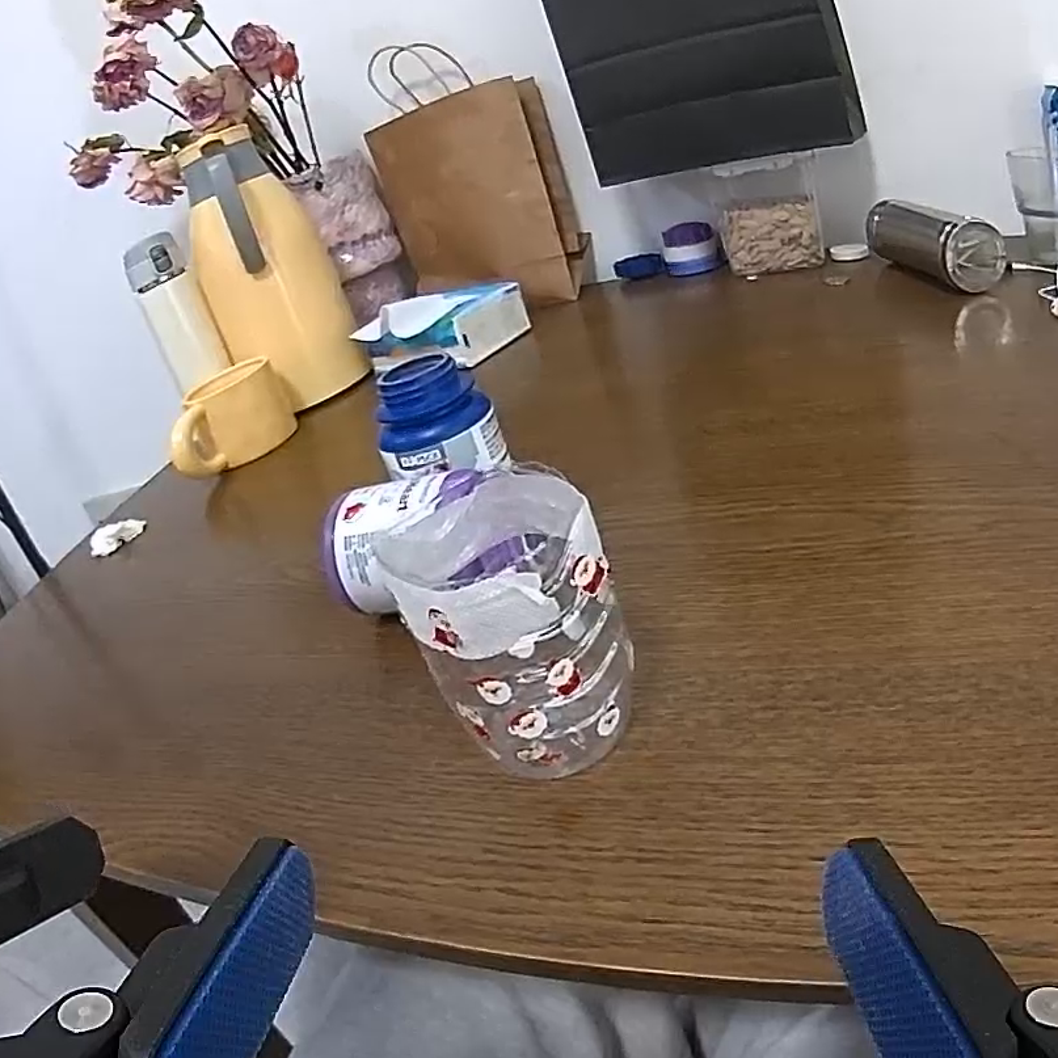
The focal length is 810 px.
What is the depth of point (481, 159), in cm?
75.6
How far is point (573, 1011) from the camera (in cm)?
36.3
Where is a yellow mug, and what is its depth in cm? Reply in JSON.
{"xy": [241, 414], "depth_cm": 66.7}
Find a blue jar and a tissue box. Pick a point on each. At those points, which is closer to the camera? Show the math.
Blue jar: at (438, 421), depth ≈ 38.8 cm
Tissue box: at (475, 320), depth ≈ 69.6 cm
Compare the depths: 38.8 < 69.6
Answer: blue jar
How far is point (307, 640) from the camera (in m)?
0.404
